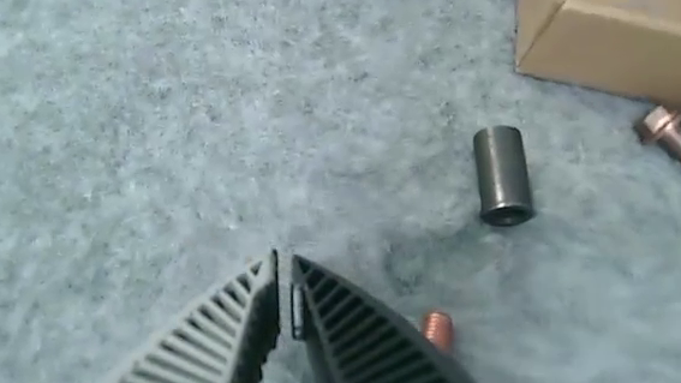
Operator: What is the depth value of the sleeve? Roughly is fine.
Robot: 17cm.
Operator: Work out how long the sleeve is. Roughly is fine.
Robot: 3cm.
